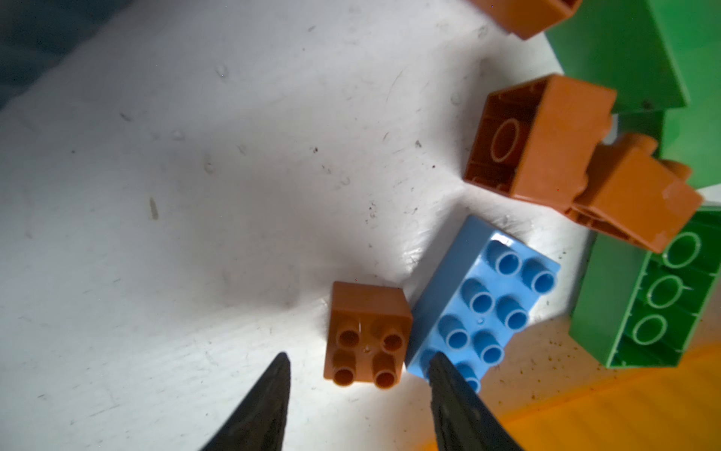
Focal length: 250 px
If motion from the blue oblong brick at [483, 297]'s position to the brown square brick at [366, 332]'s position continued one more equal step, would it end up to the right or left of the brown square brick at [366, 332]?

left

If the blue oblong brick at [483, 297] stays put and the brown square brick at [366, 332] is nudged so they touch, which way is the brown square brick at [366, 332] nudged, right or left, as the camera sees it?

right

